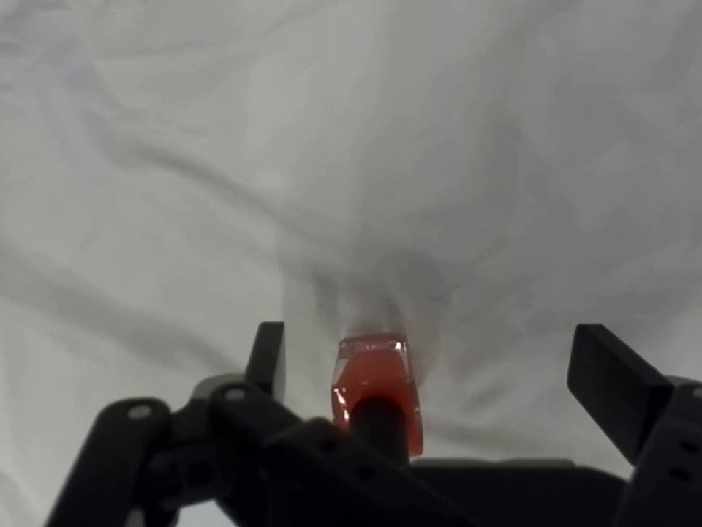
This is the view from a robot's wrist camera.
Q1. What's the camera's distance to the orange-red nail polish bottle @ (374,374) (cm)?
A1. The orange-red nail polish bottle @ (374,374) sits about 18 centimeters away.

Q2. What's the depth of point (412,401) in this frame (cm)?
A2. Roughly 17 centimeters.

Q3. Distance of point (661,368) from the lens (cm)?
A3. It's roughly 21 centimeters from the lens.

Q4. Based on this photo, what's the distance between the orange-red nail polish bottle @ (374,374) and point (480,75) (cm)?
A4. Straight line: 11 centimeters.

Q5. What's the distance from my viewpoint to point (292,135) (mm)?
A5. That's 194 millimeters.

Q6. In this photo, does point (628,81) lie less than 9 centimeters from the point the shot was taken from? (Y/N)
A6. N

